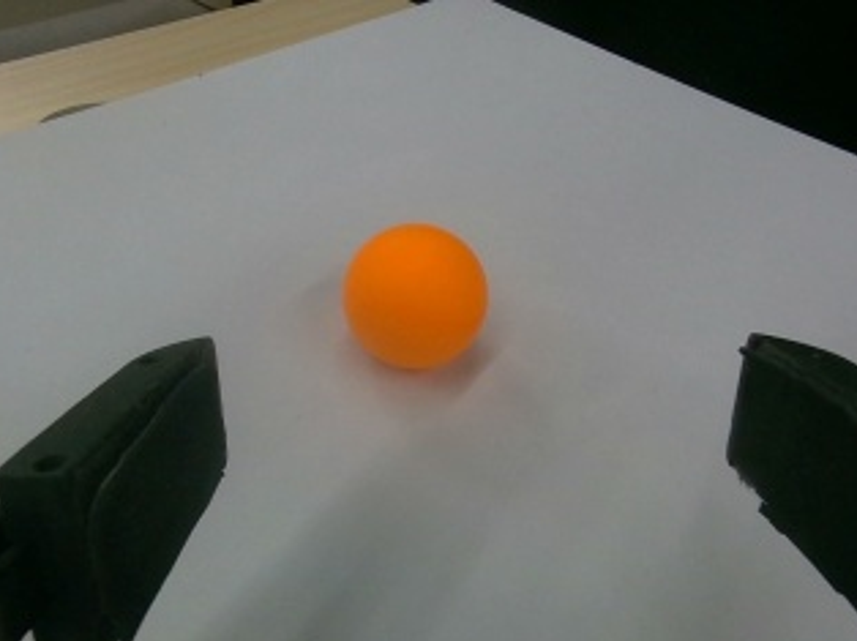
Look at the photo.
| the orange ball - width | 38mm. |
| depth of the orange ball | 150mm. |
| the white worktop distance to camera | 269mm. |
